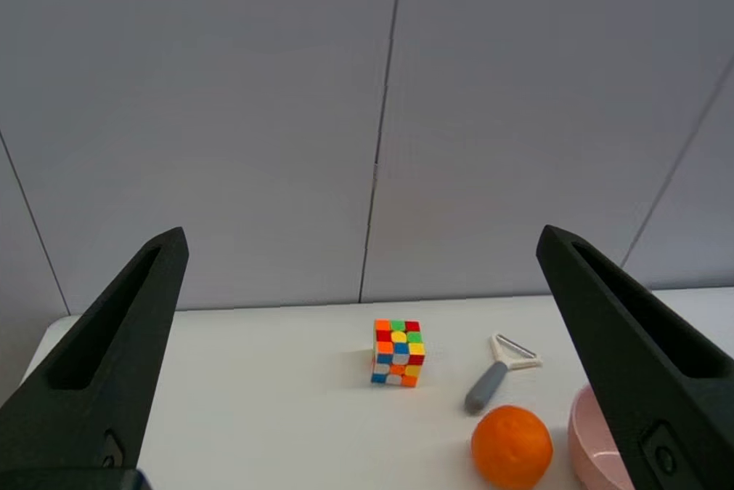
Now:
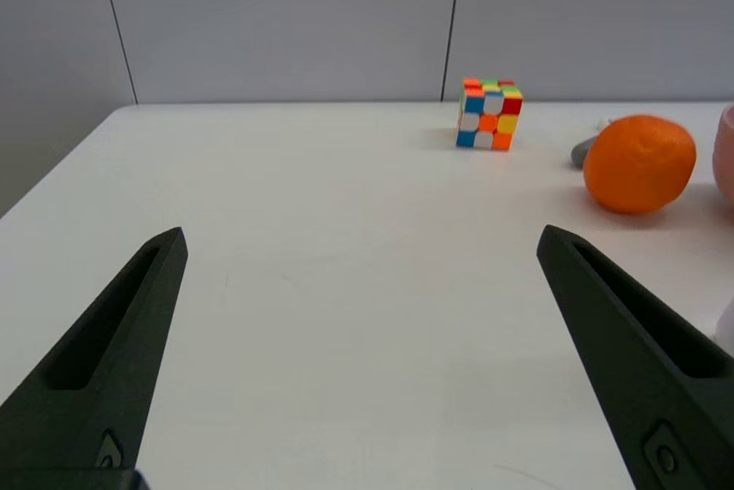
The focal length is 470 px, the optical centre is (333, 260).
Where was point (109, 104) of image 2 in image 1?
[41, 317]
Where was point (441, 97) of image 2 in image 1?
[359, 299]
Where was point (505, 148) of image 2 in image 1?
[412, 386]
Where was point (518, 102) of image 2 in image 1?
[421, 357]
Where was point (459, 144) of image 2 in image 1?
[373, 381]
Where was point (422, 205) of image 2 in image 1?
[340, 481]
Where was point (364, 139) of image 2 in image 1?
[289, 372]
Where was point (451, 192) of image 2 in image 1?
[365, 457]
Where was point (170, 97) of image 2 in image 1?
hidden
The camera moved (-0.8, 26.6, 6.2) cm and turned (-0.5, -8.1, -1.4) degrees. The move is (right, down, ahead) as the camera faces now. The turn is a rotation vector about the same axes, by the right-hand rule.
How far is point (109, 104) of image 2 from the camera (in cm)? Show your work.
Same point in image 1: (41, 317)
Lens distortion: small
With the camera's turn undone = (41, 317) rotated by (0.5, 8.1, 1.4) degrees = (125, 303)
Disparity in y = 303 - 104 = 199 px
Pixels from centre = 303 - 260 = 43 px
Depth = (focal length * move down - pixels from centre * move ahead) / disparity = (470 * 26.6 - 43 * 6.2) / 199 = (12502 - 266.6) / 199 = 12235.4 / 199 = 61.5 cm
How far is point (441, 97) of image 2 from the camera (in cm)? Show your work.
Same point in image 1: (359, 299)
Lens distortion: small
With the camera's turn undone = (359, 299) rotated by (0.5, 8.1, 1.4) degrees = (426, 297)
Disparity in y = 297 - 97 = 200 px
Pixels from centre = 297 - 260 = 37 px
Depth = (focal length * move down - pixels from centre * move ahead) / disparity = (470 * 26.6 - 37 * 6.2) / 200 = (12502 - 229.4) / 200 = 12272.6 / 200 = 61.4 cm
